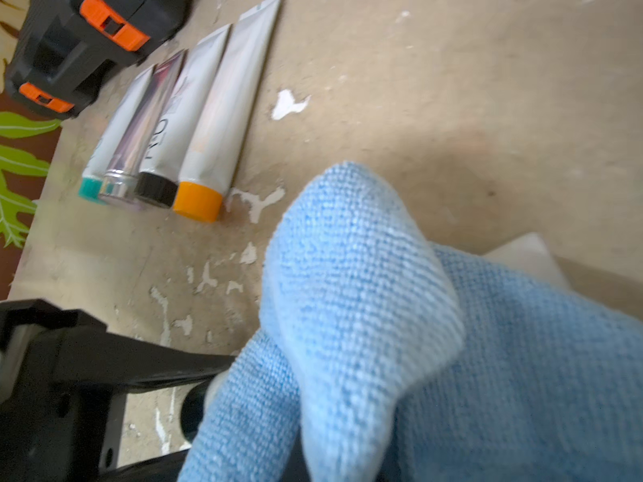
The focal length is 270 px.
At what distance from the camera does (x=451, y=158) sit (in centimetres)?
11.9

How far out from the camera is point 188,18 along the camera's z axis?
0.977 ft

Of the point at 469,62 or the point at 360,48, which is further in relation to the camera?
the point at 360,48

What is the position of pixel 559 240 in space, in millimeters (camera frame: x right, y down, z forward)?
(85, 0, 94)

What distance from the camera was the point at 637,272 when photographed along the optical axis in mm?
82

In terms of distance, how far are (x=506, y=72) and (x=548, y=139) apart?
0.034 meters

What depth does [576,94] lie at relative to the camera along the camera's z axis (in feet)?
0.322

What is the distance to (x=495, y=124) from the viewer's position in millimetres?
112

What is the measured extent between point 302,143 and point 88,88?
443 millimetres

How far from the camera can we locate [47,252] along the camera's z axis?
0.421m

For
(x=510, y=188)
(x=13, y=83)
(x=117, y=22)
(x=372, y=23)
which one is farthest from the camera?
(x=13, y=83)

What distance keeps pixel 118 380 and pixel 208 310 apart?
8.0cm

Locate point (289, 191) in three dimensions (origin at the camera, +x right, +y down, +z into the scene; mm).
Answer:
(-20, -29, 170)

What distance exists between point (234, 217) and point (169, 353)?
0.094m

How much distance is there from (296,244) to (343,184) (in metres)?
0.019

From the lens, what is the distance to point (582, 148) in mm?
95

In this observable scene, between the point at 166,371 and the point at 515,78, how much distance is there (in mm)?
191

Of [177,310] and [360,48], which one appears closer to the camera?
[360,48]

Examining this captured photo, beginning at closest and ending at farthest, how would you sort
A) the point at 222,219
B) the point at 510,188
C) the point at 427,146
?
the point at 510,188, the point at 427,146, the point at 222,219

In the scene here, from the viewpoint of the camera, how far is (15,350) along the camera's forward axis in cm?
11.0

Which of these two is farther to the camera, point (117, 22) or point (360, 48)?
point (117, 22)

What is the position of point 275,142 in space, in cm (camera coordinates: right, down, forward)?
(-3.1, -6.3, 18.6)

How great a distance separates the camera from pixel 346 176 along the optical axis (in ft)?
0.239
